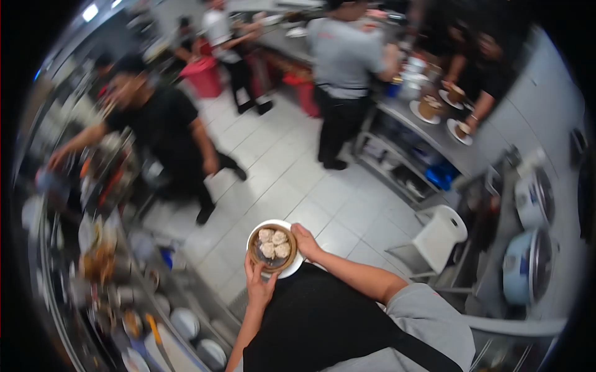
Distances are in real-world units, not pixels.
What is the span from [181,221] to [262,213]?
73.9cm

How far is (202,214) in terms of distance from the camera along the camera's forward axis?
1.487 meters

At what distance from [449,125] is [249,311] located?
1.361 meters

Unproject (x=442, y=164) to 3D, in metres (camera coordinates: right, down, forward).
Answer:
(0.905, -0.206, 0.971)

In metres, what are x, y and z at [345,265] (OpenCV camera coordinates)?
(0.121, 0.192, 0.493)

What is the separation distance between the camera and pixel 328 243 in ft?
5.059

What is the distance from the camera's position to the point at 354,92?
84.4cm

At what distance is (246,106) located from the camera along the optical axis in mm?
1822

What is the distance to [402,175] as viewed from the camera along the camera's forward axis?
1.402m

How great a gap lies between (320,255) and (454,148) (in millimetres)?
993

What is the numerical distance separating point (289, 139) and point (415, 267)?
162.0cm

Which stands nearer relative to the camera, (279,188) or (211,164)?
(211,164)

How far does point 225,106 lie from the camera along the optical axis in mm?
1740

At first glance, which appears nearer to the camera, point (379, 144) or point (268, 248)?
point (268, 248)

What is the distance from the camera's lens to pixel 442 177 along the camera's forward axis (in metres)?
0.982

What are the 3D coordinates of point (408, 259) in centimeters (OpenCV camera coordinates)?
(86.8, 51.9, 130.9)

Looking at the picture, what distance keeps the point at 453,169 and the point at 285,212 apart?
129.2cm

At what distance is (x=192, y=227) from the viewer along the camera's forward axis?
1.433 meters

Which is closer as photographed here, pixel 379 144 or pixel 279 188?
pixel 379 144

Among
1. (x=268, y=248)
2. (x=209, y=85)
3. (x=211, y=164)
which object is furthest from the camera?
(x=209, y=85)

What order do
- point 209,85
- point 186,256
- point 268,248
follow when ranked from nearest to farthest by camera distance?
point 268,248, point 186,256, point 209,85

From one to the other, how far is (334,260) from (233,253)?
1.131 metres

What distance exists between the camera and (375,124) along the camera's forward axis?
1.273m
